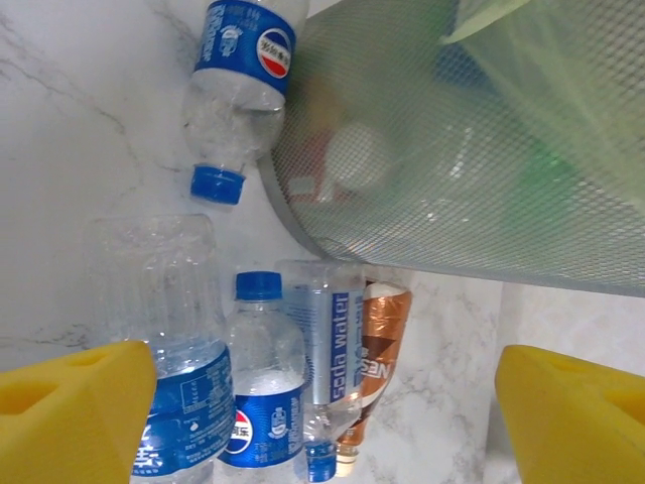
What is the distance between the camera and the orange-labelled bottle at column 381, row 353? approx. 317 mm
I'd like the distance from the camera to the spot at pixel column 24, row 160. approx. 186 mm
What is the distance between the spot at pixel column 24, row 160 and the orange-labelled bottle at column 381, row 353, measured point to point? approx. 264 mm
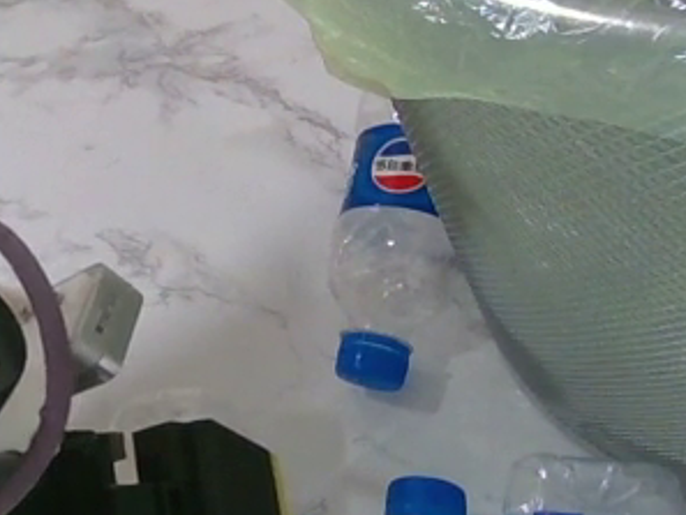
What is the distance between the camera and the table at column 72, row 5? approx. 613 mm
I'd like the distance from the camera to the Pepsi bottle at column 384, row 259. approx. 406 mm
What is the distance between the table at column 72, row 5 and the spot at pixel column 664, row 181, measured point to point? approx. 527 mm
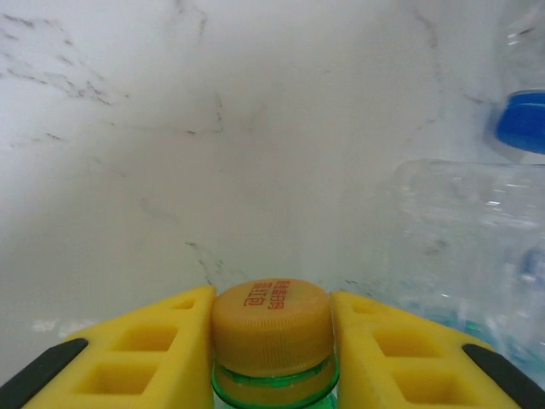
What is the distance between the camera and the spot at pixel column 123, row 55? approx. 99 mm
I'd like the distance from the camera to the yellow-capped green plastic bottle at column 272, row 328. approx. 74 mm
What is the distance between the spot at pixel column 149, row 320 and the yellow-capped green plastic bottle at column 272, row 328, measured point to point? approx. 27 mm
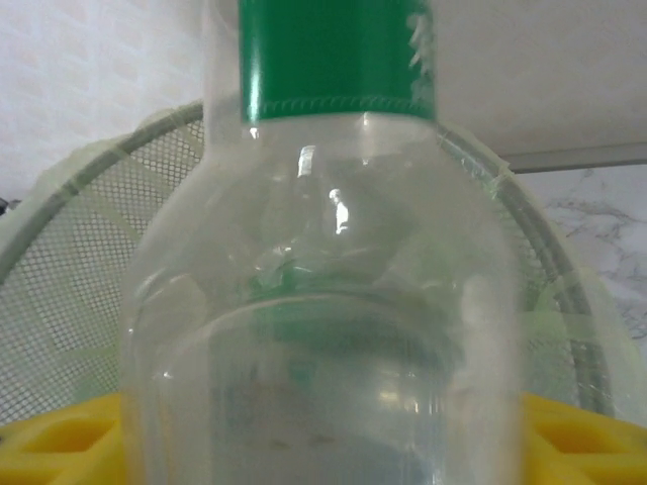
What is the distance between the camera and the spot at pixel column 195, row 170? approx. 223 mm
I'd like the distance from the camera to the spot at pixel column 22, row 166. approx. 589 mm
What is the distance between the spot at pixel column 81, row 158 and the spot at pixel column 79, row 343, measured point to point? approx. 106 mm
